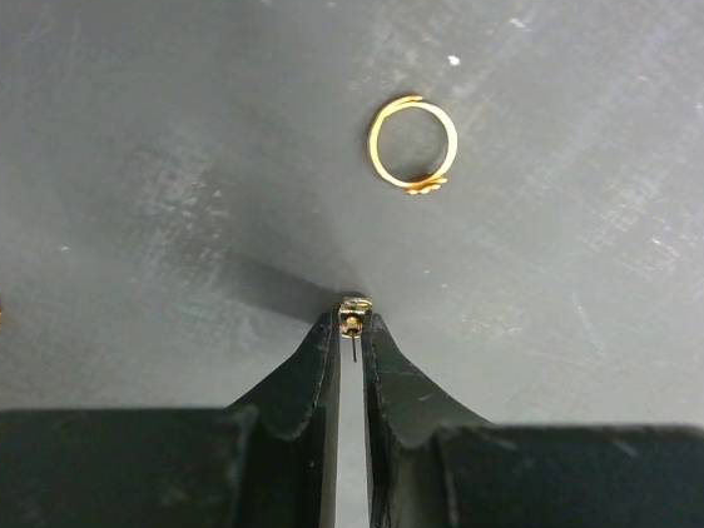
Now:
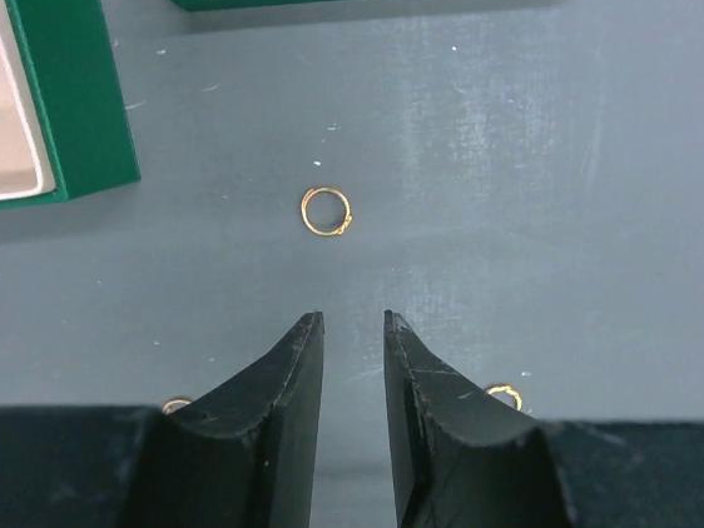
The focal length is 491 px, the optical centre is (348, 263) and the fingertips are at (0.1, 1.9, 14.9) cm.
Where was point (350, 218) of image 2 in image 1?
[444, 177]
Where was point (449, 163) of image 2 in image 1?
[600, 188]
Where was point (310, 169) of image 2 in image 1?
[433, 62]
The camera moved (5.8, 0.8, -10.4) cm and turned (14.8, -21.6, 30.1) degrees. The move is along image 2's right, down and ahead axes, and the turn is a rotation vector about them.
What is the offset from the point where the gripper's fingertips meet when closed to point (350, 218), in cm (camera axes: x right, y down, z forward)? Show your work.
In image 1: (444, 177)
Lens distortion: small
Without the rotation = (444, 177) rotated by (-14.8, 21.6, -30.1) degrees = (616, 205)
Parallax in x = 616 - 350 = 266 px
Pixels from centre = 616 - 348 = 268 px
Depth = (focal length * move right - pixels from centre * move ahead) / parallax = (491 * 5.8 - 268 * (-10.4)) / 266 = (2847.8 - (-2787.2)) / 266 = 5635 / 266 = 21.2 cm
Right of the camera = (x - centre x) * depth / focal length = (350 - 348) * 21.2 / 491 = 0.1 cm
Down from the camera = (y - centre y) * depth / focal length = (218 - 263) * 21.2 / 491 = -1.9 cm
From the fingertips = (right, down, depth) - fingertips = (0.1, -1.9, 21.2) - (0.1, 1.9, 14.9) = (0.0, -3.8, 6.3) cm
Between the fingers? no
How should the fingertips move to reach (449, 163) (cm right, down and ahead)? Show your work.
In image 1: (600, 188)
Lens distortion: small
Without the rotation = (600, 188) rotated by (-14.8, 21.6, -30.1) degrees = (809, 106)
Parallax in x = 809 - 449 = 360 px
Pixels from centre = 809 - 348 = 461 px
Depth = (focal length * move right - pixels from centre * move ahead) / parallax = (491 * 5.8 - 461 * (-10.4)) / 360 = (2847.8 - (-4794.4)) / 360 = 7642.2 / 360 = 21.2 cm
Right of the camera = (x - centre x) * depth / focal length = (449 - 348) * 21.2 / 491 = 4.4 cm
Down from the camera = (y - centre y) * depth / focal length = (163 - 263) * 21.2 / 491 = -4.3 cm
From the fingertips = (right, down, depth) - fingertips = (4.4, -4.3, 21.2) - (0.1, 1.9, 14.9) = (4.3, -6.2, 6.3) cm
Between the fingers? no
